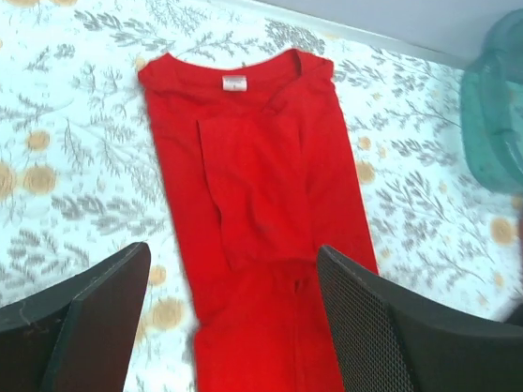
Input: Along the approach axis only, how far from the fingertips to the white label? Report lengths in centimetres. Format: JSON
Output: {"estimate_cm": 28.6}
